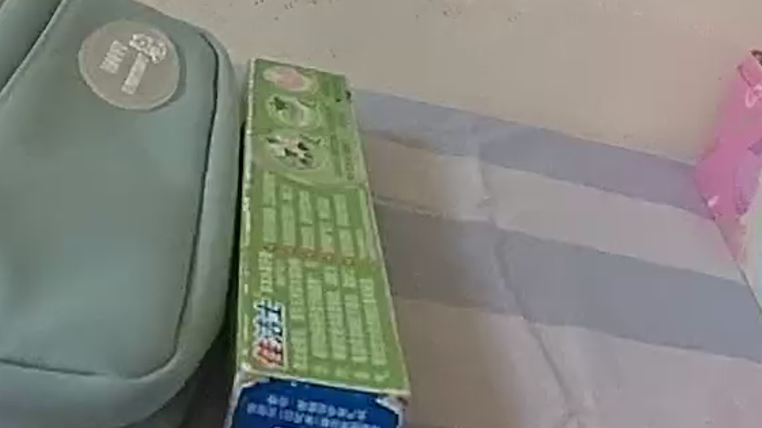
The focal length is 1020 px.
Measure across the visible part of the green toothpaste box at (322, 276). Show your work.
True size ≈ 4.0 cm
Opposite edges: (238, 270), (386, 281)
Apparent size = √((386 − 238)² + (281 − 270)²) = 148 px
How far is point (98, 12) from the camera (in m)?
0.340
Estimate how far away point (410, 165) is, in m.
0.413
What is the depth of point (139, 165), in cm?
27.6
